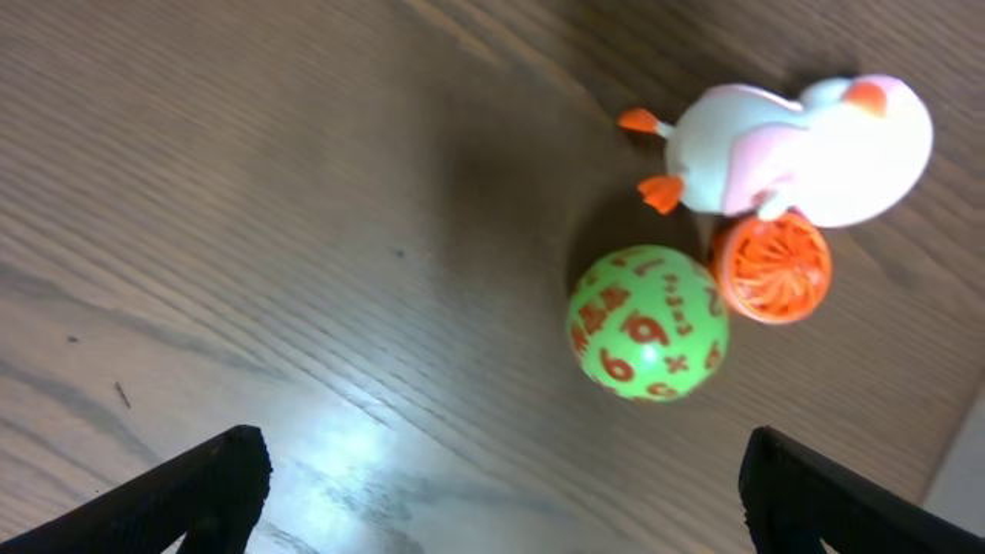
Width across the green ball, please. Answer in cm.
The green ball has a width of 6.0cm.
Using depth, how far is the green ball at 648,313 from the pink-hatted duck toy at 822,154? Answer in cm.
Measured in 3D, the distance from the green ball at 648,313 to the pink-hatted duck toy at 822,154 is 10.5cm.
